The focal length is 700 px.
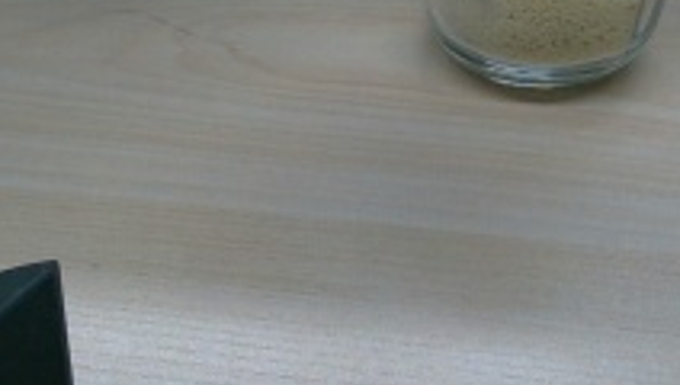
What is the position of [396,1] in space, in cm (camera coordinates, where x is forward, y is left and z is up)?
(19.4, -1.5, 5.2)

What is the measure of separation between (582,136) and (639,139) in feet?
0.040

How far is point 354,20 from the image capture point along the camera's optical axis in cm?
18.9

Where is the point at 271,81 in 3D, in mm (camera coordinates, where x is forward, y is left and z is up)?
(174, 17, 27)

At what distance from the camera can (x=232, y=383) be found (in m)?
0.118

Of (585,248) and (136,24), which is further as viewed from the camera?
(136,24)

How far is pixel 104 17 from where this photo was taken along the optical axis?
199mm

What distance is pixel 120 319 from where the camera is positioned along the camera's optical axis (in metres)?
0.128

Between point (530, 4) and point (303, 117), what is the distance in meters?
0.055

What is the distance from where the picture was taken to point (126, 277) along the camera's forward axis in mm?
135

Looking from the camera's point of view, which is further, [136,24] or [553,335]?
[136,24]

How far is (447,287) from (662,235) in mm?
43

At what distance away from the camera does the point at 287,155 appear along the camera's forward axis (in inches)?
6.11

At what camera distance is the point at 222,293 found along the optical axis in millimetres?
131

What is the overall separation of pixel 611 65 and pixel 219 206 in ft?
0.302

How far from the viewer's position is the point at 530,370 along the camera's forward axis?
11.5cm

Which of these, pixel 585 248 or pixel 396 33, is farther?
pixel 396 33

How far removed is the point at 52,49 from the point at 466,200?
12.1 cm

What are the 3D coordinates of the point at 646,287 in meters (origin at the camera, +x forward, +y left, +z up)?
(0.125, -0.055, -0.017)

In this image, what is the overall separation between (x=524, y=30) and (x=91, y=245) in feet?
0.332

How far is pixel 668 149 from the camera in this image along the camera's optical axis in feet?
0.487
